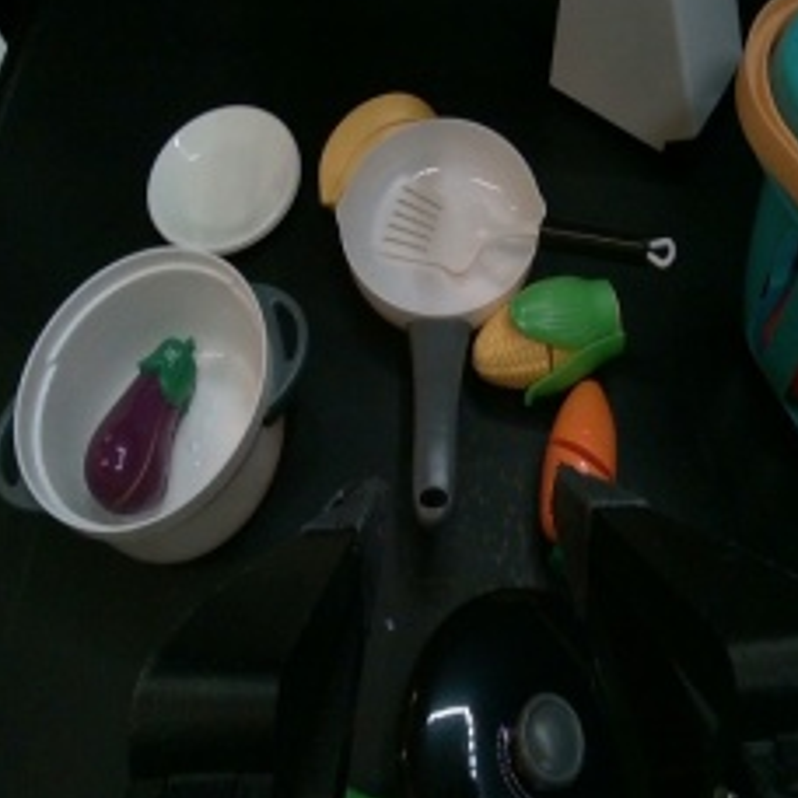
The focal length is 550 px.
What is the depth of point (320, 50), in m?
0.441
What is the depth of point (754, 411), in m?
0.307
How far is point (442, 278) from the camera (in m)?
0.322
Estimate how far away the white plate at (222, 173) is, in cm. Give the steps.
Physical size: about 10.4 cm
Opposite edges: (148, 180), (299, 180)
Size in pixels = 299 - 148 = 151 px
Depth = focal length * physical size / size in pixels = 550 * 10.4 / 151 = 37.9 cm
